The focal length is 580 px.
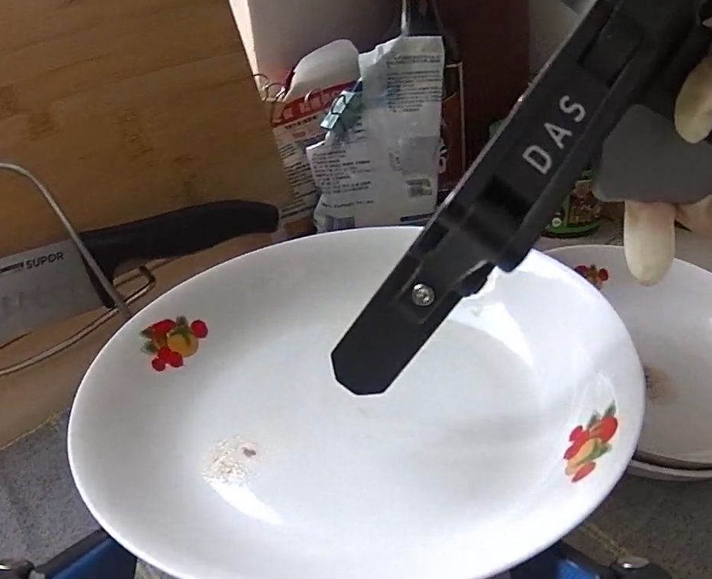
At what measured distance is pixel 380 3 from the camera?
1.673 ft

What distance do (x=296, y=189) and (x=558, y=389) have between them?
1.020ft

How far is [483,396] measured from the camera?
17.9 centimetres

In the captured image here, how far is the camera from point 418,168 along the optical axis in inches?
17.31

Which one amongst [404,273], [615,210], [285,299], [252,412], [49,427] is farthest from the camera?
[615,210]

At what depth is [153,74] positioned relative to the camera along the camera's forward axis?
33.4cm

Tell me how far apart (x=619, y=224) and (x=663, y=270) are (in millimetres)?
323

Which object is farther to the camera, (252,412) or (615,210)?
(615,210)

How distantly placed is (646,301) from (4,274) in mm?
372

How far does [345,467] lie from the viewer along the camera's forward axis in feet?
0.522

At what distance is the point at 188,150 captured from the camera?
1.152 feet

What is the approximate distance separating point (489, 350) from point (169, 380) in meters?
0.110

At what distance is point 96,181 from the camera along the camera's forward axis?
0.314 metres

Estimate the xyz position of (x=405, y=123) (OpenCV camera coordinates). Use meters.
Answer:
(0.038, -0.128, 0.429)

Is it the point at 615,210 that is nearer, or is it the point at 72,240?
the point at 72,240

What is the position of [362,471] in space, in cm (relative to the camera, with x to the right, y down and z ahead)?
(0.2, 5.1, 15.8)

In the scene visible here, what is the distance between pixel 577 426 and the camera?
14.8cm

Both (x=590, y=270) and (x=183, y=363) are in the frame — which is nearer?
(x=183, y=363)

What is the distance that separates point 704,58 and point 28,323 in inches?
13.16

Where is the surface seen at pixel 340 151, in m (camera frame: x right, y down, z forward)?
(-0.011, -0.102, 0.420)

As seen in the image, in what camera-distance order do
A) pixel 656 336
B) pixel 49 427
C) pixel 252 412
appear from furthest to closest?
pixel 656 336
pixel 49 427
pixel 252 412

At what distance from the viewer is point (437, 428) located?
0.170m
